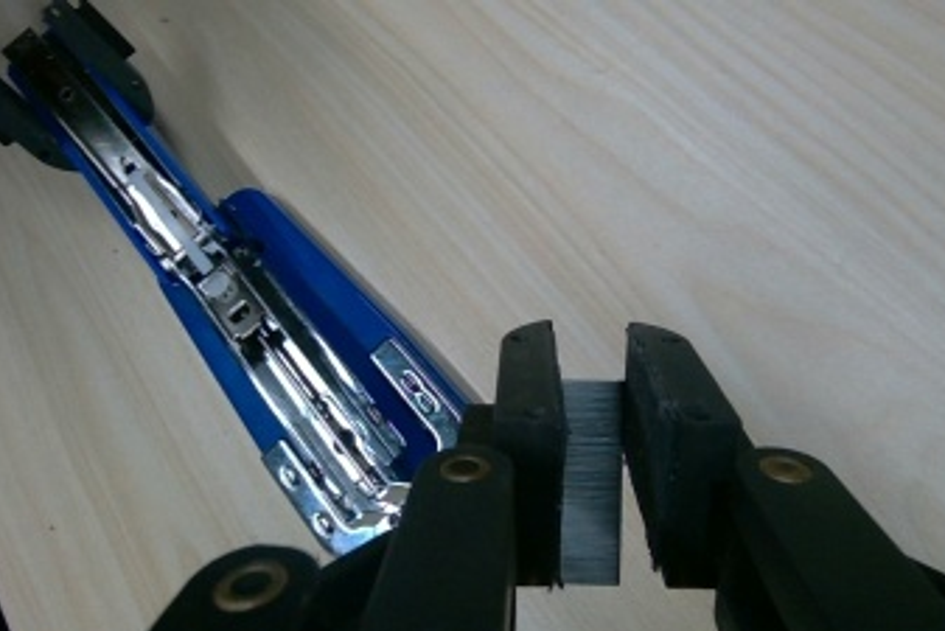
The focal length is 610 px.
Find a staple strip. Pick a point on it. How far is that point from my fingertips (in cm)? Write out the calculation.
Where the fingertips would meet: at (585, 371), depth ≈ 11.2 cm
Staple strip: at (590, 486), depth ≈ 9.7 cm
Forward = object depth − fingertip depth = 9.7 − 11.2 = -1.5 cm
Right of the fingertips ≈ 0.0 cm
Down from the fingertips ≈ 1.7 cm
Total distance = √(forward² + right² + down²) = √((-1.5)² + 0.0² + 1.7²) = 2.3 cm
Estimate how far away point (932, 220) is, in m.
0.173
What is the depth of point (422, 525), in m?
0.062
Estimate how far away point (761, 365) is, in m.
0.172
